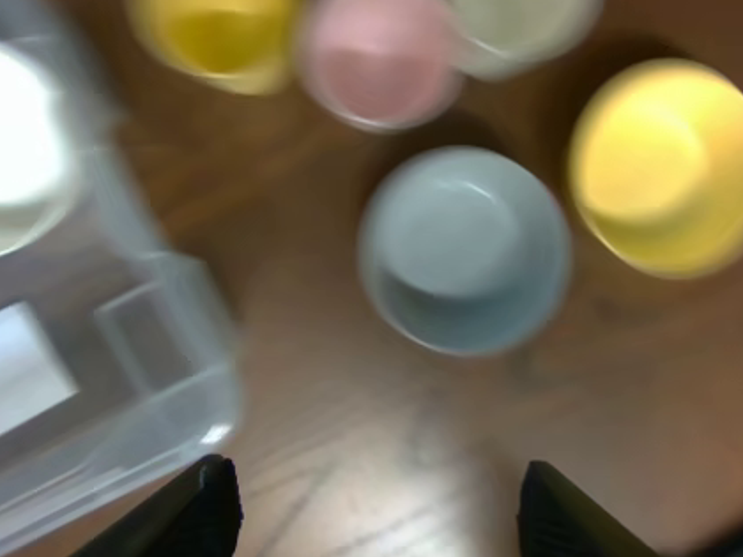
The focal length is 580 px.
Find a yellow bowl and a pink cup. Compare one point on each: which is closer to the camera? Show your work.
Yellow bowl: at (673, 158), depth ≈ 38.1 cm
Pink cup: at (379, 41), depth ≈ 31.0 cm
Depths: 31.0 < 38.1
Closer to the camera: pink cup
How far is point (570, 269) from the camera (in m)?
0.388
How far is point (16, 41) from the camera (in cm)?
35.7
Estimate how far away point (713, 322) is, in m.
0.396
